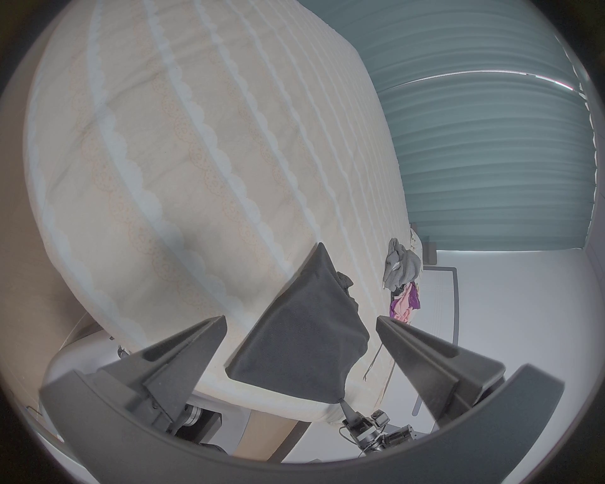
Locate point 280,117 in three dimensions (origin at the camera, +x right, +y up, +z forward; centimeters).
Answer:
(-2.9, 17.1, 19.0)

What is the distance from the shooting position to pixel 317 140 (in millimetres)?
250

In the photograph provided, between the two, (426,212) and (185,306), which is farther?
(426,212)

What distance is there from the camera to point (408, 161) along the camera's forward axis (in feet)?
4.083

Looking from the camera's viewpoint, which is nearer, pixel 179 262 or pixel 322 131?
pixel 179 262

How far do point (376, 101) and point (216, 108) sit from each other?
1.111m

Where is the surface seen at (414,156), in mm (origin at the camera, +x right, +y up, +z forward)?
(1003, 770, 1180)

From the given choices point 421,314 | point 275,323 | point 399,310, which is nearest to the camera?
point 275,323

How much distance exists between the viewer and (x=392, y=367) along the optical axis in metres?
0.858

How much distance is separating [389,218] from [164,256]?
28.47 inches

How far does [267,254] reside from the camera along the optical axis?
7.06 inches

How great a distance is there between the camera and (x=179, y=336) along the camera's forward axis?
6.1 centimetres

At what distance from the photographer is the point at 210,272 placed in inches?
5.16

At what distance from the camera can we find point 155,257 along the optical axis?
0.097 m

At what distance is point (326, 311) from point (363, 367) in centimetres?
41.4

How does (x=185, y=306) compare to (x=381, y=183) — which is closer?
(x=185, y=306)

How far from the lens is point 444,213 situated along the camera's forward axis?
1310mm

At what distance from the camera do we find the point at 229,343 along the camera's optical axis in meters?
0.140

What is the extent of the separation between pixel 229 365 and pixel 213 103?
268 mm

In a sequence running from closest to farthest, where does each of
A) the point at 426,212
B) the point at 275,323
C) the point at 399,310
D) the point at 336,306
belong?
the point at 275,323 → the point at 336,306 → the point at 399,310 → the point at 426,212

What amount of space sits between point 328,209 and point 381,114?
3.386 ft

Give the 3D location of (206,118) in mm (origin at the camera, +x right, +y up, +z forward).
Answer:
(-91, 118, 120)

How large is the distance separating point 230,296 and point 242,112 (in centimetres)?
19.8
